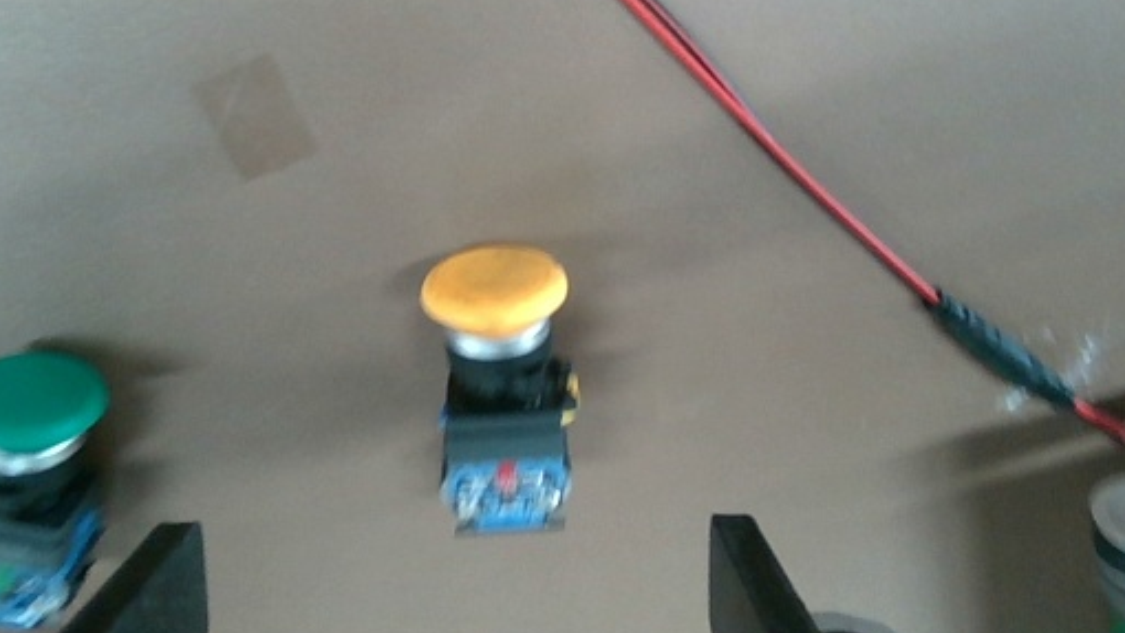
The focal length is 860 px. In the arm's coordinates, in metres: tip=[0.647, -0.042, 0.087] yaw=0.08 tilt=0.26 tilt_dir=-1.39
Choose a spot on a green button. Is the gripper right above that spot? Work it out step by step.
Green button: at (16, 486)
Where the gripper would land: (470, 361)
Gap right in the image ~ -0.127 m
Gap up in the image ~ -0.035 m
Image right, in the arm's axes = (cos(yaw), sin(yaw)) = (cos(0.08), sin(0.08)) = (0.997, 0.080)
Image up, in the arm's axes = (-sin(yaw), cos(yaw)) = (-0.080, 0.997)
Move = gap right * image right + gap up * image up = -0.127 * (0.997, 0.080) + (-0.035) * (-0.080, 0.997) = (-0.124, -0.045) m
New position = tip + move = (0.647, -0.042) + (-0.124, -0.045) = (0.523, -0.087) m
Length of the move = sqrt((-0.124)**2 + (-0.045)**2) = 0.132 m
Lined up (within 0.02 m)? 0.132 >= 0.02, so no
